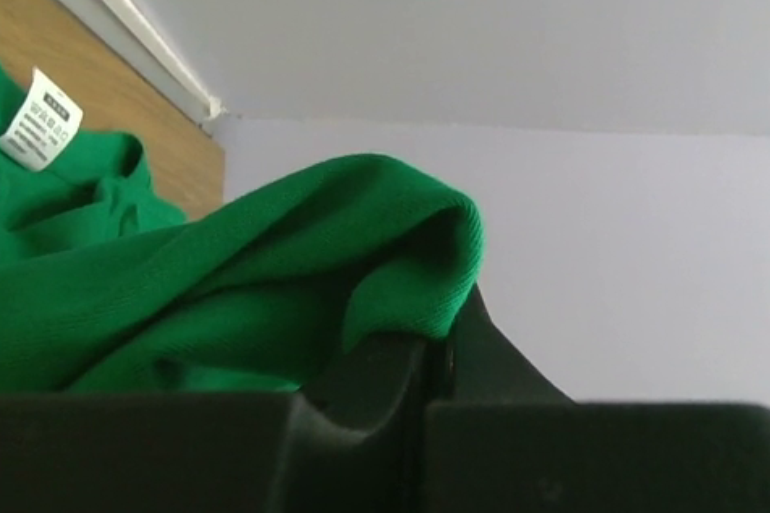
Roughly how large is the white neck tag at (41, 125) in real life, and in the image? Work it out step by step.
Real span ≈ 3.2 cm
Endpoints: (20, 166), (61, 90)
Apparent span = √((61 - 20)² + (166 - 90)²) = 86 px
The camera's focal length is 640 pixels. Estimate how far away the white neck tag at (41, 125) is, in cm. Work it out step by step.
Distance = focal length · real span / apparent span = 640 · 3.2 / 86 = 23.8 cm
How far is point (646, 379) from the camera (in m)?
0.626
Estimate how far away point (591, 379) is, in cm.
62.1
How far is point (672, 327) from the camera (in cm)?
63.5
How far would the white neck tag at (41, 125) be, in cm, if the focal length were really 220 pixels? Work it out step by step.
Distance = focal length · real span / apparent span = 220 · 3.2 / 86 = 8.2 cm
